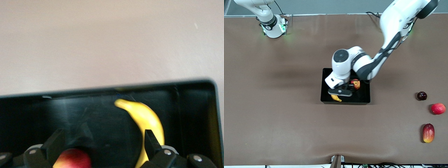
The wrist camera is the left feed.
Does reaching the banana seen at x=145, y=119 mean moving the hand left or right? right
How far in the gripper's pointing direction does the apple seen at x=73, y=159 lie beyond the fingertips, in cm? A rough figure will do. 6 centimetres
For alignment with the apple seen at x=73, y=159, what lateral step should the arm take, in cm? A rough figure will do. left 6 centimetres
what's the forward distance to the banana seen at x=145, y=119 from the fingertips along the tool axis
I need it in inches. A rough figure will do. 3 inches
